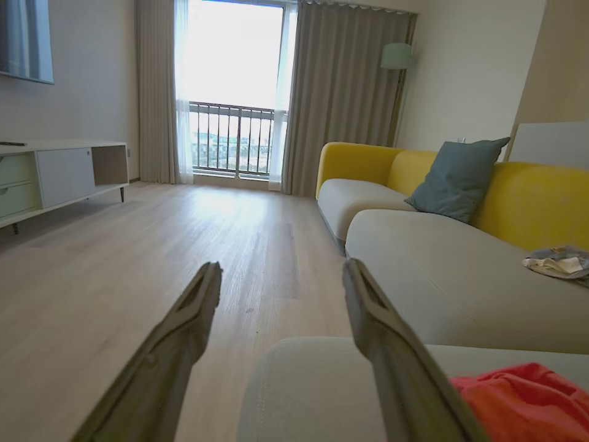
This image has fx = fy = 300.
Give me the range from the camera to the point at (567, 218).
a) 98 centimeters b) 56 centimeters c) 32 centimeters d) 18 centimeters
a) 98 centimeters
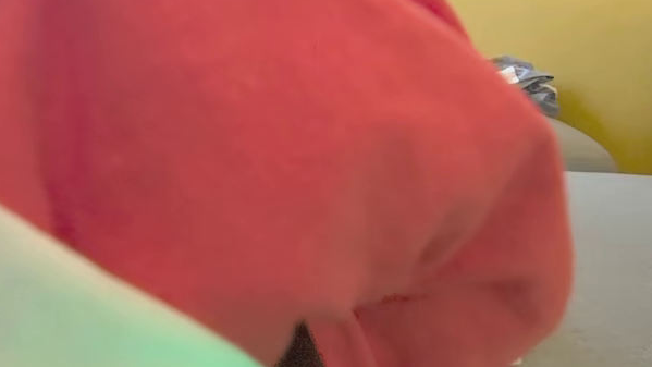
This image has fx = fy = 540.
Give me the range from the camera to the point at (605, 149).
a) 103 centimeters b) 73 centimeters c) 51 centimeters
a) 103 centimeters
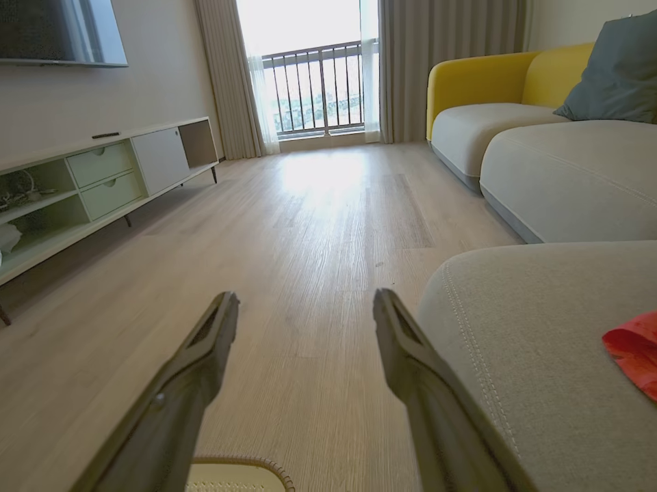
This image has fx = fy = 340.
Give me the range from the camera to the point at (401, 170).
a) 588 centimeters b) 147 centimeters c) 233 centimeters d) 370 centimeters
c) 233 centimeters
